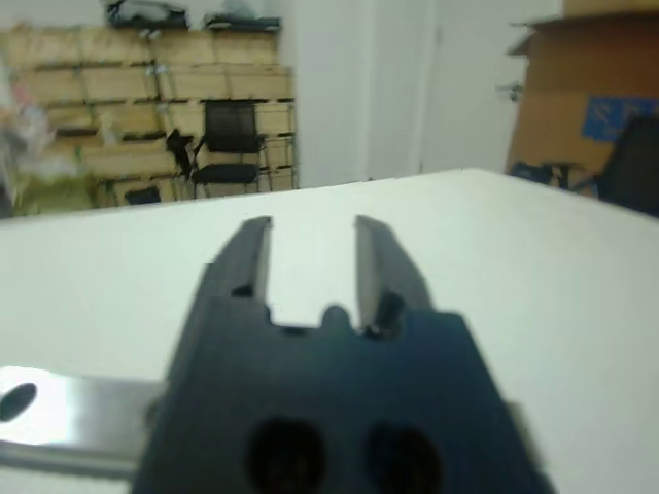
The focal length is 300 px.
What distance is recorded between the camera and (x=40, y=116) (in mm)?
2115

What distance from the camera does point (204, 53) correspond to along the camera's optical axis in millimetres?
2346

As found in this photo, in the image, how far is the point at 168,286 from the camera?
1.135 ft

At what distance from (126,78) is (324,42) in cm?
149.6

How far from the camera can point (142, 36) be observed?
84.70 inches

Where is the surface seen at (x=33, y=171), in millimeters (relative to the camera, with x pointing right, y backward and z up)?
(-1601, -1725, 446)

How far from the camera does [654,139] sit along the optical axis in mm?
1065

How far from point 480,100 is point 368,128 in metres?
0.852

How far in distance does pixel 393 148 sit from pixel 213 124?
1561 mm

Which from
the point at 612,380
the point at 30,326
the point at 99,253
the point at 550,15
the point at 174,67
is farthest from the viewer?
the point at 174,67

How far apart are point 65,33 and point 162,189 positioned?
3.909ft

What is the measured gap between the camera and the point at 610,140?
137.4cm

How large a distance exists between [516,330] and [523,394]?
7.4 centimetres

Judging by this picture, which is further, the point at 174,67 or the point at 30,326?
the point at 174,67

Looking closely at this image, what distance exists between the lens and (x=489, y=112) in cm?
209.8

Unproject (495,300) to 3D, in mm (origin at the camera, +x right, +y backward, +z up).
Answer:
(192, -316, -53)

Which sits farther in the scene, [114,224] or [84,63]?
[84,63]

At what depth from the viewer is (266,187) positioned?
2783mm

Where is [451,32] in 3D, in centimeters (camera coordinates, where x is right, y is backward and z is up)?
(105.1, -226.1, 162.3)

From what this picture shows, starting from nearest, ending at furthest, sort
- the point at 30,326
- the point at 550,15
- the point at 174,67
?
the point at 30,326
the point at 550,15
the point at 174,67

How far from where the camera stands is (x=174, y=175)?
2434mm

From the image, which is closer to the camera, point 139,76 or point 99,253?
point 99,253

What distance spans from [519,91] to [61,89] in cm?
311.2
